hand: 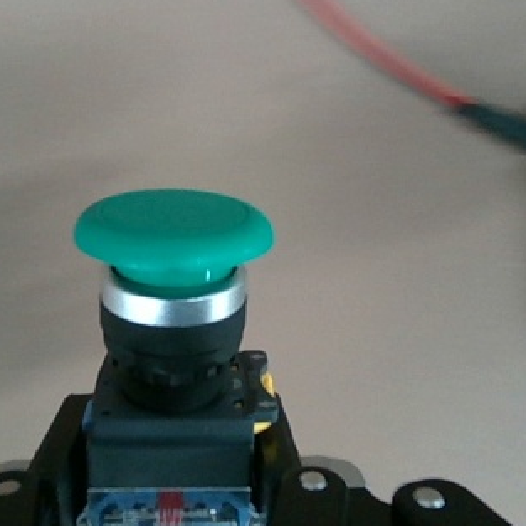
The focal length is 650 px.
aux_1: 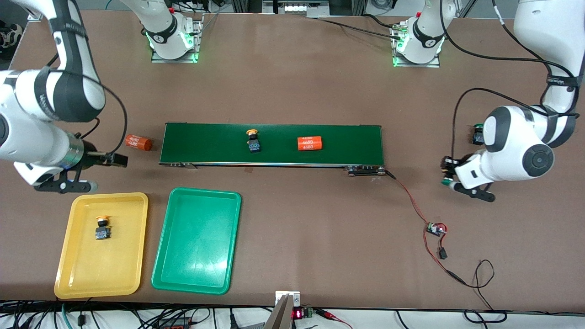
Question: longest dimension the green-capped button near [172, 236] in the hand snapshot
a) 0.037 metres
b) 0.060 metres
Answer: a)

